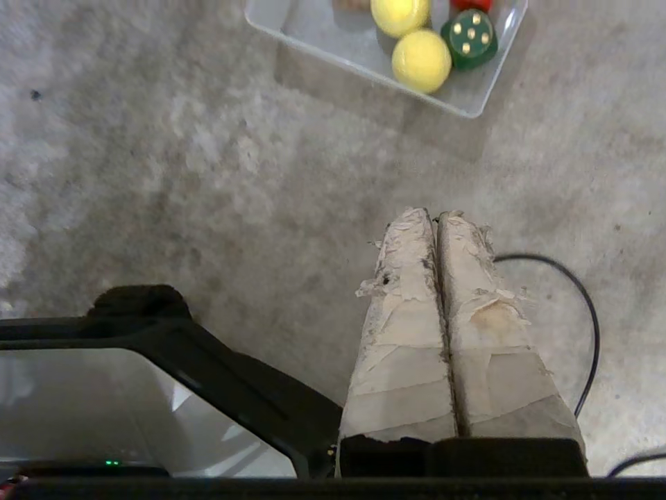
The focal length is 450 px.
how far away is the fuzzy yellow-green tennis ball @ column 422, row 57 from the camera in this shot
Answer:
About 18.1 inches.
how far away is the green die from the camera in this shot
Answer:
About 18.1 inches.
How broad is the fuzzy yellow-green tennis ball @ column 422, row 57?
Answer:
About 2.4 inches.
